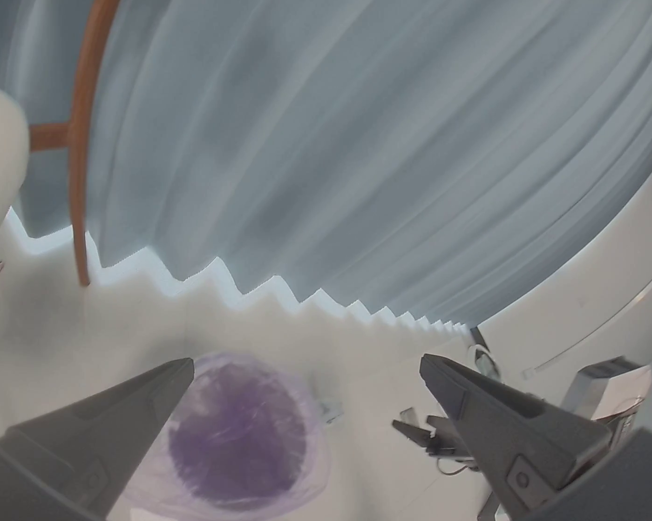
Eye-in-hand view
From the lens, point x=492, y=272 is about 107.3 cm away.
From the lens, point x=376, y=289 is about 93.7 cm away.
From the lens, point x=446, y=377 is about 7.8 cm away.
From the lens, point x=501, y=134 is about 45.9 cm away.
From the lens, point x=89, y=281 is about 39.2 cm away.
